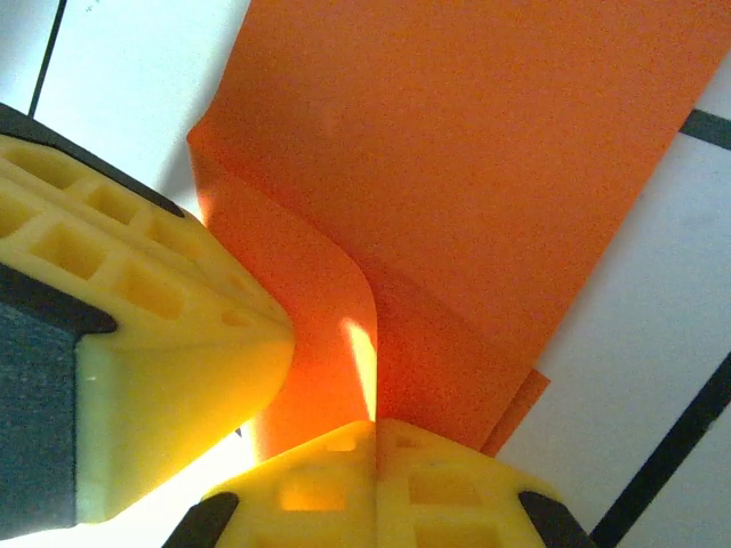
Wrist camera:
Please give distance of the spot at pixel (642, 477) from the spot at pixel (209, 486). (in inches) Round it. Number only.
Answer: 4
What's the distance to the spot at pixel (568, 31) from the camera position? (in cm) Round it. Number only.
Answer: 8
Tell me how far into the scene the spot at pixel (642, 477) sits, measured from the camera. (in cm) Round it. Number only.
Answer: 7
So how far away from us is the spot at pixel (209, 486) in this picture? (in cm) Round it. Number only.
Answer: 12
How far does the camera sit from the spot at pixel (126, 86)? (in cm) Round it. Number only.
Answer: 13
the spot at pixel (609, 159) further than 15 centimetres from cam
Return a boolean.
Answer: False
